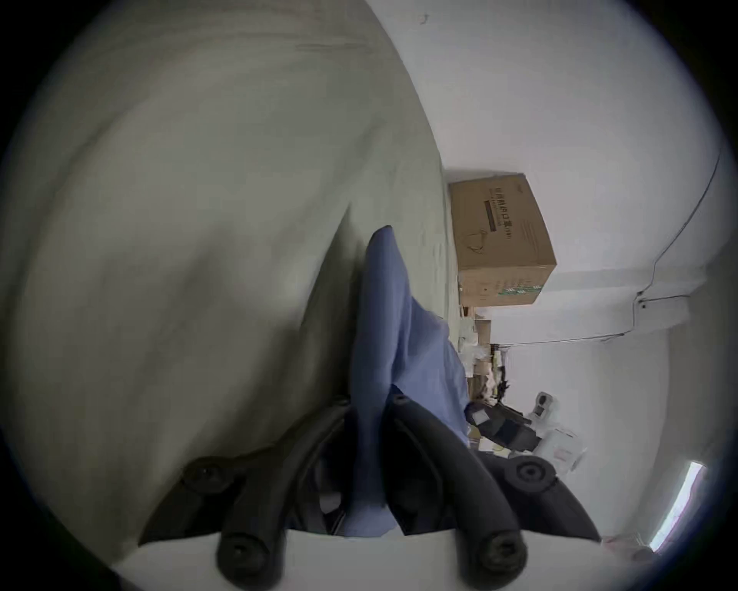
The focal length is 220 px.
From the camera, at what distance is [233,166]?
2.61 inches

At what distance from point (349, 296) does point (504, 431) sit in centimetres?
27.2

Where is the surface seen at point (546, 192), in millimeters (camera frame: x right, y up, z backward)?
(1125, 662, -981)

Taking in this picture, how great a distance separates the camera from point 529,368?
2.558m

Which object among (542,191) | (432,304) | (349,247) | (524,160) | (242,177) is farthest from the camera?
(542,191)

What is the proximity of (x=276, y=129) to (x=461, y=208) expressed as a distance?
1185 millimetres

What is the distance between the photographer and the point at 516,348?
2.744m

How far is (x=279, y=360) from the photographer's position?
0.088 metres

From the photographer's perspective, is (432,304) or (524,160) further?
(524,160)

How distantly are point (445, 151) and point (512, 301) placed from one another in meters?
0.962

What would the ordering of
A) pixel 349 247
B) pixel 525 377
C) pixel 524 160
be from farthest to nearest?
pixel 525 377
pixel 524 160
pixel 349 247

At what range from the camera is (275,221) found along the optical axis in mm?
89

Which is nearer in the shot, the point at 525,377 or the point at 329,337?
the point at 329,337

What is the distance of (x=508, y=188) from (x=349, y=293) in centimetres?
129.4

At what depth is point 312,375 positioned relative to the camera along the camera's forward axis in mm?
106

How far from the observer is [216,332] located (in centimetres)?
6.3

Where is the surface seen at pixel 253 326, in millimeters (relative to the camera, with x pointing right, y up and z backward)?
(-46, -12, -78)

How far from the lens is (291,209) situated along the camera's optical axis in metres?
0.097

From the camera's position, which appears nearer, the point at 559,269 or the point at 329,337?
the point at 329,337

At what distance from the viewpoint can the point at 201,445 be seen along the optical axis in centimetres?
4.8

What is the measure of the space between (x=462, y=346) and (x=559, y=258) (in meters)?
1.488

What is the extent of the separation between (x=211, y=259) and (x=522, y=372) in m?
3.598

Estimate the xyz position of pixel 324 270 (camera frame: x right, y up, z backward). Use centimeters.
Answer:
(-2.5, 1.4, -12.0)
